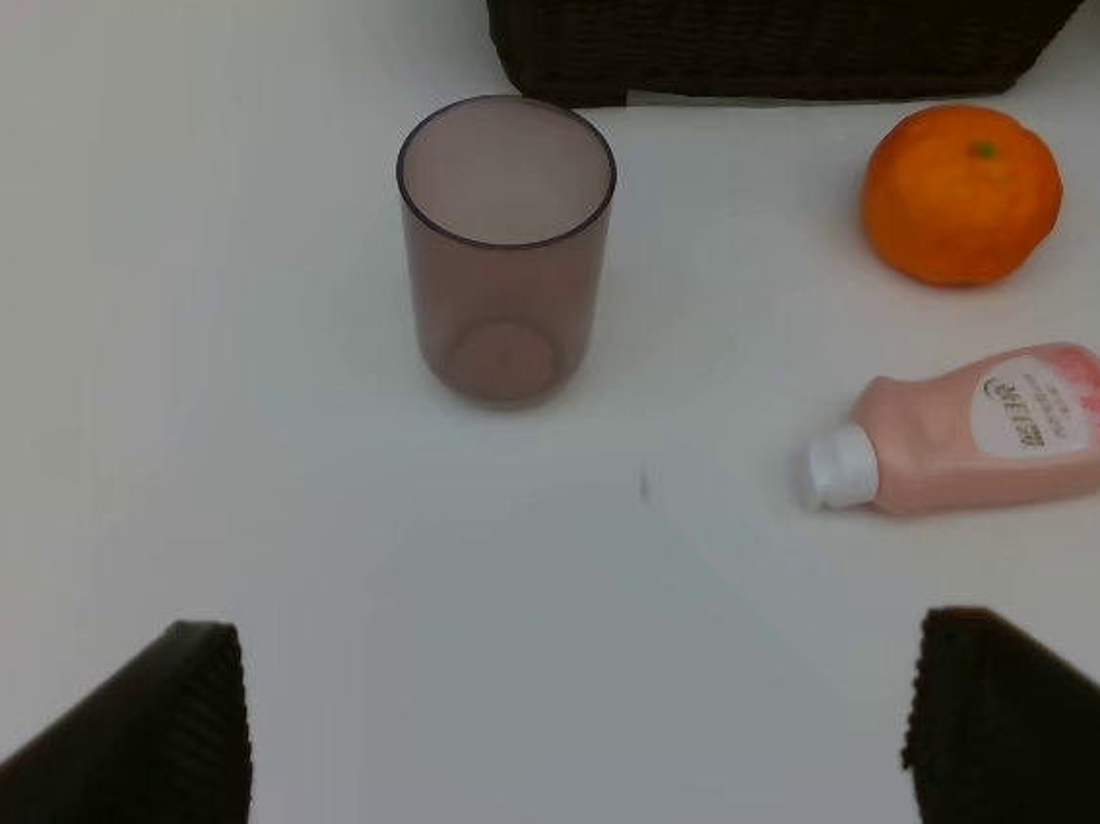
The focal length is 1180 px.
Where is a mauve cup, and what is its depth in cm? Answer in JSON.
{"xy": [503, 251], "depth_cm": 35.7}
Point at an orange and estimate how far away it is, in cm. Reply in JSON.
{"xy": [963, 192], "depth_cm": 45.3}
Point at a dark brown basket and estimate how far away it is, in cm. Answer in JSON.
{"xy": [790, 30], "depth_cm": 50.2}
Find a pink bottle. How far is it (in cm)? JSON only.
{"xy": [984, 435], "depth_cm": 40.3}
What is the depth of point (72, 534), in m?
0.410
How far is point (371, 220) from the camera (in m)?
0.498
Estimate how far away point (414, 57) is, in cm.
55.7
